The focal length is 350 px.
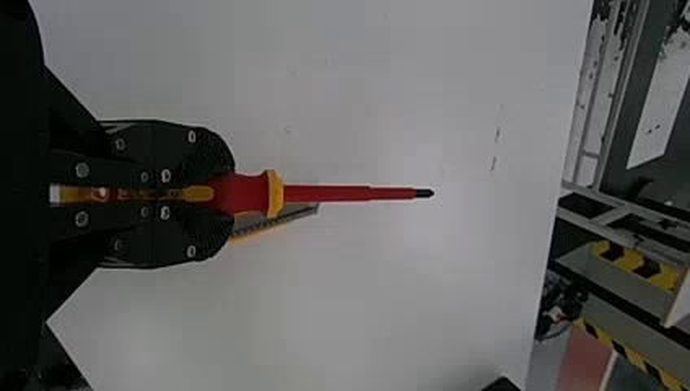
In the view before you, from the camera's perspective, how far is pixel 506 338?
1.970ft

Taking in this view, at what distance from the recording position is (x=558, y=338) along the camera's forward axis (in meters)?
2.725

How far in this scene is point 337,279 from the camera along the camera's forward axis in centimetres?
37.9

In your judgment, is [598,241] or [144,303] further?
[598,241]

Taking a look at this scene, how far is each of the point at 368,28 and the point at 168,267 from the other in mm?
258

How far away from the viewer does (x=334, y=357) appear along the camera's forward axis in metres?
0.422

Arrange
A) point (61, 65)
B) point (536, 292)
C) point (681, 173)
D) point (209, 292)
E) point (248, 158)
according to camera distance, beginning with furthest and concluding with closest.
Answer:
point (681, 173), point (536, 292), point (209, 292), point (248, 158), point (61, 65)

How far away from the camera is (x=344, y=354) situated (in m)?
0.427

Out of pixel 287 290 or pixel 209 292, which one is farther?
pixel 287 290

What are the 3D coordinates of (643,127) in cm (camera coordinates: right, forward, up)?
(172.9, 202.6, 38.3)

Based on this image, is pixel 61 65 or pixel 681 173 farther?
pixel 681 173

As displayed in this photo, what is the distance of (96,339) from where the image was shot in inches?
11.19

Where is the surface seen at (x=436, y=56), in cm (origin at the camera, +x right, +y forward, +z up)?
(8.7, 33.2, 13.0)

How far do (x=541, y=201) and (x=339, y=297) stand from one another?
31.9 centimetres

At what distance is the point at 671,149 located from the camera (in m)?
2.283

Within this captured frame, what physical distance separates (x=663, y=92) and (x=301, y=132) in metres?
2.531

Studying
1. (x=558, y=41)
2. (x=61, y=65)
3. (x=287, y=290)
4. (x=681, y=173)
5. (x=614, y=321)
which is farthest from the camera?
(x=681, y=173)

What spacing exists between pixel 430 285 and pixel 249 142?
299mm

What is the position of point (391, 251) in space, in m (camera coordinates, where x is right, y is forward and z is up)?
(0.052, 0.400, -0.065)

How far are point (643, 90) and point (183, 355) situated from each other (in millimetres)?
2442

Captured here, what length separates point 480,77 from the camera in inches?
14.38

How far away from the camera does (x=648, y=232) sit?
1996 mm

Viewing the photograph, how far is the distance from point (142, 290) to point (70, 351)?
0.070m
